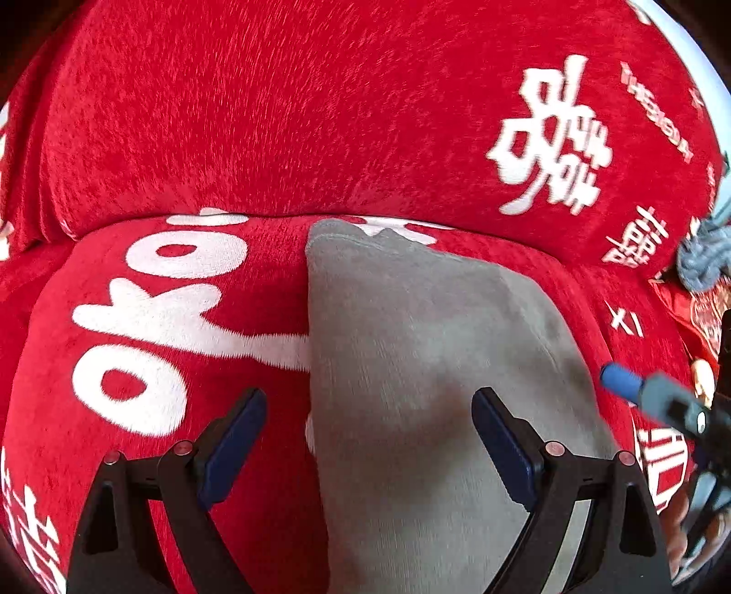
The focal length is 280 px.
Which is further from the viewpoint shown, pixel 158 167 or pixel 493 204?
pixel 493 204

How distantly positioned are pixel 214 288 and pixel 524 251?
0.364m

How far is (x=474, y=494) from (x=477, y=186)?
0.250 m

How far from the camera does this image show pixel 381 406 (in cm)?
12.1

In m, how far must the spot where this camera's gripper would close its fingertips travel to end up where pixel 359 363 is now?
0.011

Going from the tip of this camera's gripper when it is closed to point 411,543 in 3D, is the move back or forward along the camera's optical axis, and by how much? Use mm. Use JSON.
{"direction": "back", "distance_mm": 46}

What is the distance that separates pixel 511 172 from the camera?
0.222m

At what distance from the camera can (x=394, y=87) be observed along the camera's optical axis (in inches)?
6.34

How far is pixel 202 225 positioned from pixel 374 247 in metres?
0.189

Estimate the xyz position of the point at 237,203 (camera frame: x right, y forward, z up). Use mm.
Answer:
(-124, 234, 103)

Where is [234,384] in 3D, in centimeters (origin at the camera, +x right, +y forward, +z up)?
(-8.6, 16.2, -4.7)

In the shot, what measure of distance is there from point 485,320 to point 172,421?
0.211 meters

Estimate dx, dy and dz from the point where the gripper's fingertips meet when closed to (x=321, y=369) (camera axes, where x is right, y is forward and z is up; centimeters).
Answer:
(-2.3, 0.4, 0.6)

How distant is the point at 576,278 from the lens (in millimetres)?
386

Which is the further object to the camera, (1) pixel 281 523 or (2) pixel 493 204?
(2) pixel 493 204

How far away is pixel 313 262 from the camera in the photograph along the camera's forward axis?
0.187 metres

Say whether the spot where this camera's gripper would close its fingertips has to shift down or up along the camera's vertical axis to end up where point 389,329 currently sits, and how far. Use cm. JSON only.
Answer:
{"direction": "up", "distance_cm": 2.5}

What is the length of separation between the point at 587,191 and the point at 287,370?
0.374 m

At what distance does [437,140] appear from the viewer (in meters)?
0.197

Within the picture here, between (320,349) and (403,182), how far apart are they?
0.564 feet

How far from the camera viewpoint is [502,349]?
0.501 feet

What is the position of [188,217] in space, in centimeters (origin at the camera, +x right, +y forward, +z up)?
(-19.7, 25.0, 10.3)

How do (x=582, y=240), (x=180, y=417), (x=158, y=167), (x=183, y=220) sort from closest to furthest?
(x=180, y=417) < (x=158, y=167) < (x=183, y=220) < (x=582, y=240)

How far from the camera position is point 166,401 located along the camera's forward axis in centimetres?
14.2

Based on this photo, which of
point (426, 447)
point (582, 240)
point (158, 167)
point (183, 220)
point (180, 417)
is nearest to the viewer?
point (426, 447)

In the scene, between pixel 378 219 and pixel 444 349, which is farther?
pixel 378 219

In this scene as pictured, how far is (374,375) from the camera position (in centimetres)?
13.0
